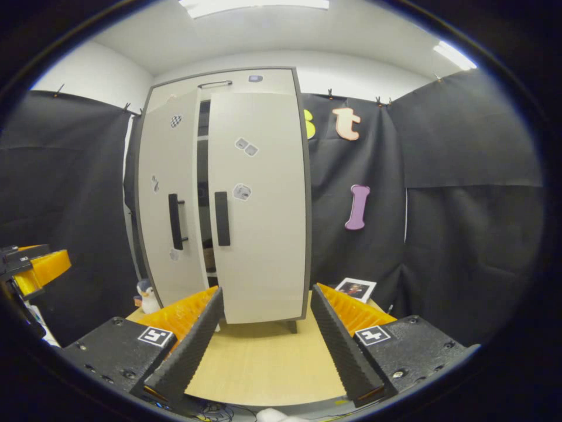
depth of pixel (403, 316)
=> ~92.0cm
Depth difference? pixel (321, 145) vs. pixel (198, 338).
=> ~94.9cm
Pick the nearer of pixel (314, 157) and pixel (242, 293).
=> pixel (242, 293)
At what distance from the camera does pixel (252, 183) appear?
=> ~43.6cm
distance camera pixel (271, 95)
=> ~43.1cm
